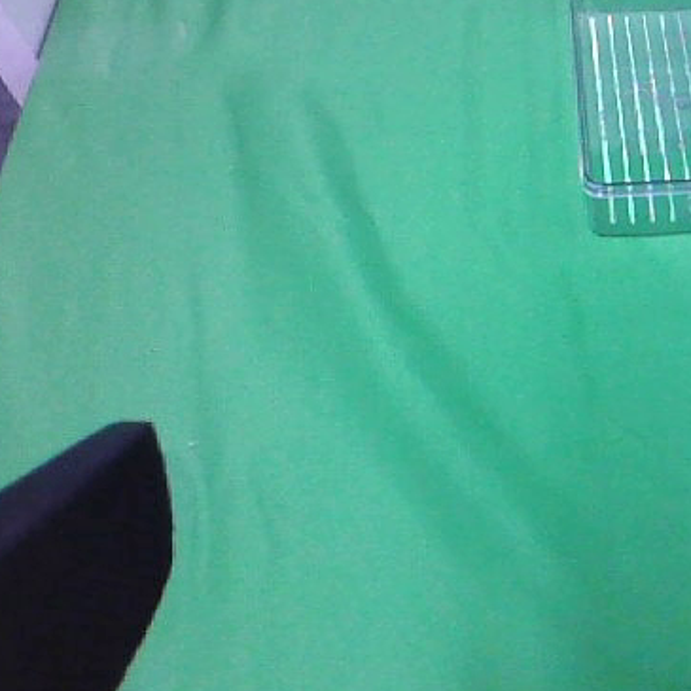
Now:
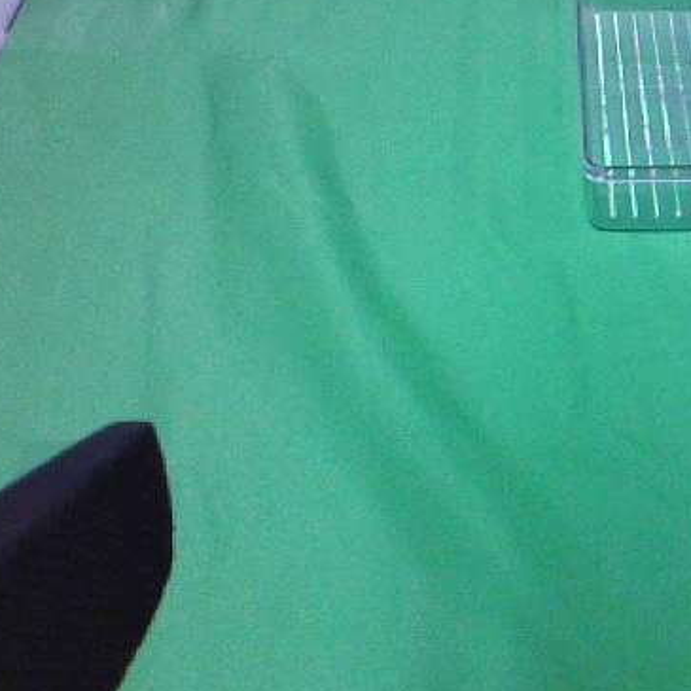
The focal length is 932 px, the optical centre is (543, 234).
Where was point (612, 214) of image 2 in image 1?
[612, 221]
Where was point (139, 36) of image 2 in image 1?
[160, 57]
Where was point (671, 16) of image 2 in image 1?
[662, 17]
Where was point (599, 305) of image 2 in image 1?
[603, 308]
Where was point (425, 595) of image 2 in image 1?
[458, 581]
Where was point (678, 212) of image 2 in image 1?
[673, 218]
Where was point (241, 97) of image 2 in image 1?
[261, 115]
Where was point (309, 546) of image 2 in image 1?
[354, 540]
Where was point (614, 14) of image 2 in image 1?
[608, 17]
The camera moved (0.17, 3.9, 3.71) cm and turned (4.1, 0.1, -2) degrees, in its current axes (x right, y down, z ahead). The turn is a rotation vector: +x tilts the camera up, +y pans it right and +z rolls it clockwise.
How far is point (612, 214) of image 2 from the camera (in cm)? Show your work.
In image 1: (612, 221)
Lens distortion: small
Corrected for the turn = (612, 221) rotated by (-4.1, -0.1, 2) degrees = (610, 290)
Parallax in y = 290 - 214 = 76 px
Pixels from centre = 290 - 234 = 56 px
Depth = (focal length * move down - pixels from centre * move ahead) / parallax = (932 * 3.9 - 56 * 3.71) / 76 = (3634.8 - 207.76) / 76 = 3427.04 / 76 = 45.1 cm
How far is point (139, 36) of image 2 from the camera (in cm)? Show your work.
In image 1: (160, 57)
Lens distortion: small
Corrected for the turn = (160, 57) rotated by (-4.1, -0.1, 2) degrees = (168, 112)
Parallax in y = 112 - 36 = 76 px
Pixels from centre = 112 - 234 = -122 px
Depth = (focal length * move down - pixels from centre * move ahead) / parallax = (932 * 3.9 - (-122) * 3.71) / 76 = (3634.8 - (-452.62)) / 76 = 4087.42 / 76 = 53.8 cm
